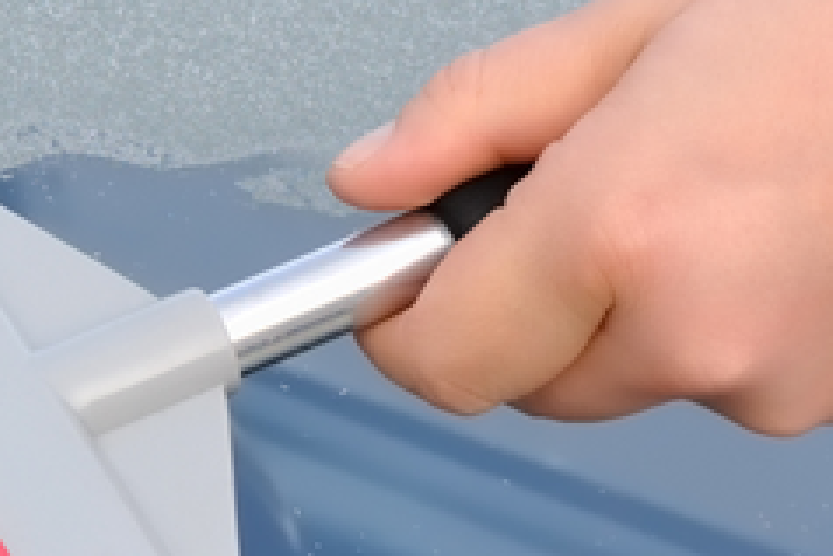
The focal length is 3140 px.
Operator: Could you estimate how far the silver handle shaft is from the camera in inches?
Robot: Approximately 19.7 inches
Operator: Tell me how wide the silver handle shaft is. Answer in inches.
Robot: Approximately 0.6 inches
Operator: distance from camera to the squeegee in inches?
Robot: Approximately 18.8 inches
